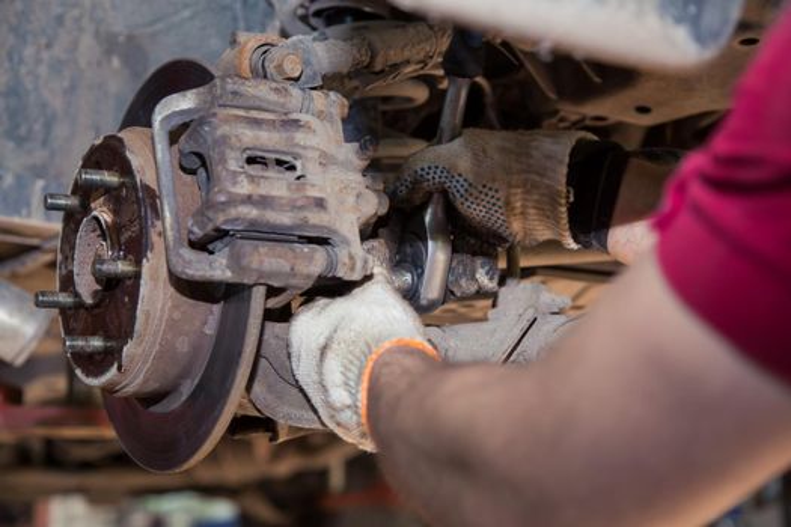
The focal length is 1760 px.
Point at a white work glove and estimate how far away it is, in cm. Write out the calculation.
Position in the image: (499, 182)
Endpoints: (403, 172), (567, 190)
Size in pixels = √((567 − 403)² + (190 − 172)²) = 165 px
Real size ≈ 13.2 cm
Distance = focal length × real size ÷ size in pixels = 1760 × 13.2 ÷ 165 = 140.8 cm
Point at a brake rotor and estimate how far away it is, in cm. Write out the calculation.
Position in the image: (145, 304)
Endpoints: (139, 91), (181, 467)
Size in pixels = √((181 − 139)² + (467 − 91)²) = 378 px
Real size ≈ 28.2 cm
Distance = focal length × real size ÷ size in pixels = 1760 × 28.2 ÷ 378 = 131.3 cm
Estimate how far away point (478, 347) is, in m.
1.395
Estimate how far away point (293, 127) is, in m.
1.268
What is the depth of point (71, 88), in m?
1.616
